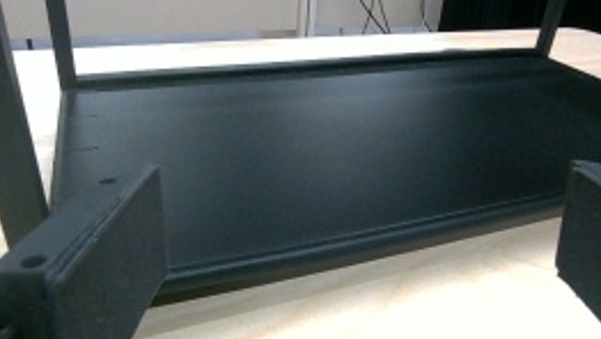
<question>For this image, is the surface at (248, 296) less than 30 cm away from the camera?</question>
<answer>yes</answer>
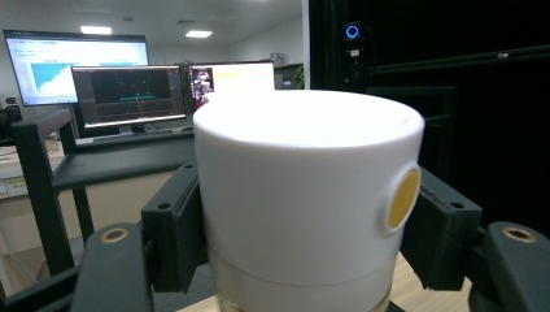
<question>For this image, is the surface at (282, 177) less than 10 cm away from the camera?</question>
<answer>yes</answer>
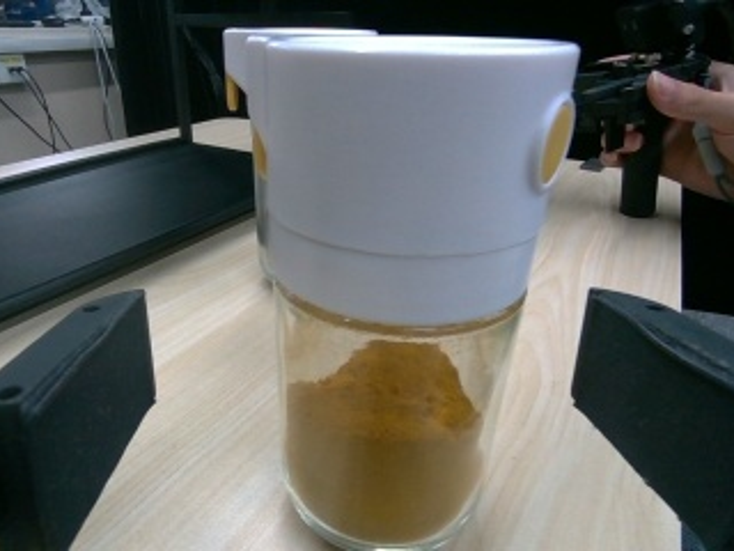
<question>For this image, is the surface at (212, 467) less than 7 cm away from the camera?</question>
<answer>no</answer>
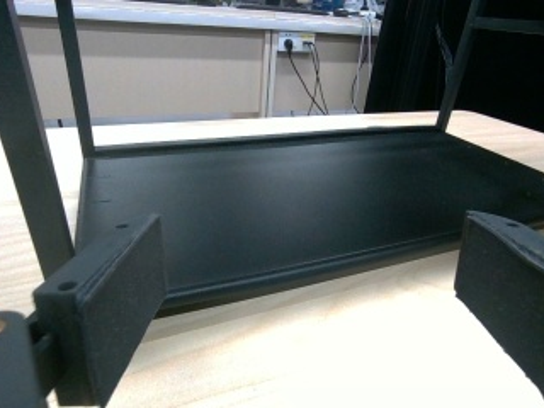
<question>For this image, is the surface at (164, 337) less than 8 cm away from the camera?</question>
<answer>no</answer>
